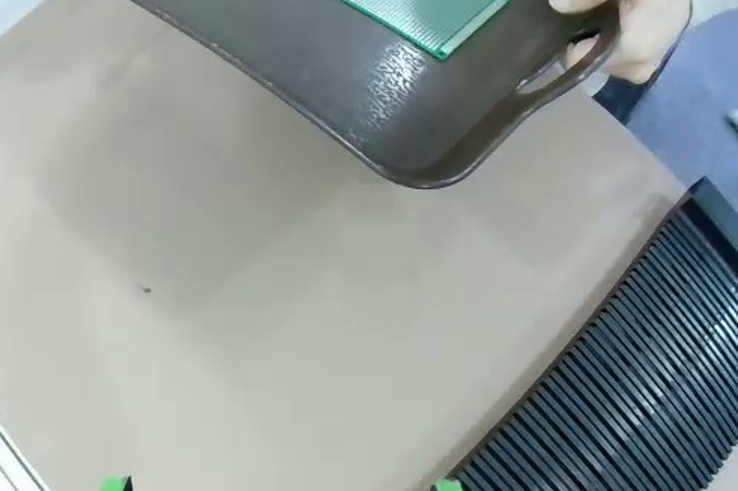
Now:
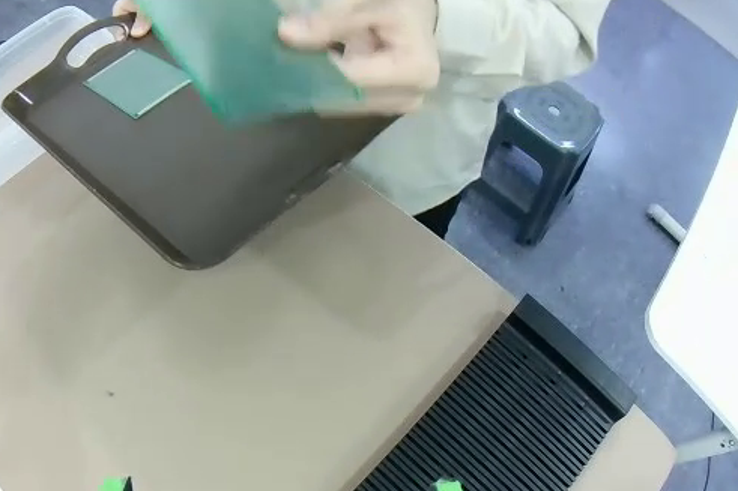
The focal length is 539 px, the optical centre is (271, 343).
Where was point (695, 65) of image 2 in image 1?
out of view
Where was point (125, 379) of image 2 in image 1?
[167, 268]
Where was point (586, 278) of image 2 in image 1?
hidden
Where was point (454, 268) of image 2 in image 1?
[607, 133]
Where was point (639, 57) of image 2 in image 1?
out of view
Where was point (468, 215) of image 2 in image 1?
hidden
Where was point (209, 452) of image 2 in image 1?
[290, 371]
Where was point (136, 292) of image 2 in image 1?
[179, 148]
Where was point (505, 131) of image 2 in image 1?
hidden
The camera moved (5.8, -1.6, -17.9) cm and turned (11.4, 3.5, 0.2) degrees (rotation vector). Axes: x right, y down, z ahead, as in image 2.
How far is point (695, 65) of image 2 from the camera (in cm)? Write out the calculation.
In image 1: out of view, so can't triangulate
Depth: about 175.7 cm
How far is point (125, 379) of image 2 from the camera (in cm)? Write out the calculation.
In image 1: (167, 268)
Lens distortion: small
With the camera's turn undone = (167, 268) rotated by (-11.4, -3.5, -0.2) degrees = (133, 376)
Shift in x = 133 - 125 = 8 px, too small to triangulate
Depth: about 61.7 cm
